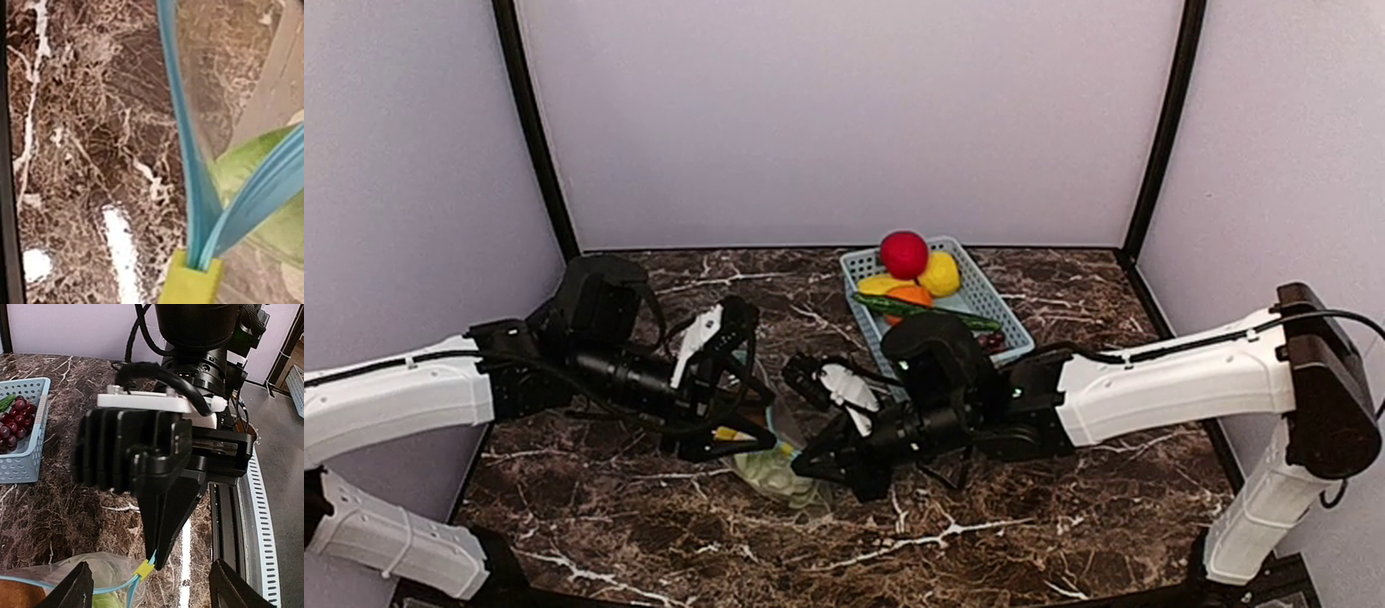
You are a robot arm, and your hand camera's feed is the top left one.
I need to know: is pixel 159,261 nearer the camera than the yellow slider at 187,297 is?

no

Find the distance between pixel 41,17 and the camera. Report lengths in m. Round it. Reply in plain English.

The camera is separated from pixel 41,17 by 0.37m.

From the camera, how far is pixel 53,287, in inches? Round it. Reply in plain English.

Seen from the camera, pixel 53,287 lies at a depth of 11in.

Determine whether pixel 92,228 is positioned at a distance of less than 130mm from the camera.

no

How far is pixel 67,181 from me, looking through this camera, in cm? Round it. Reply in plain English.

Pixel 67,181 sits 30cm from the camera.

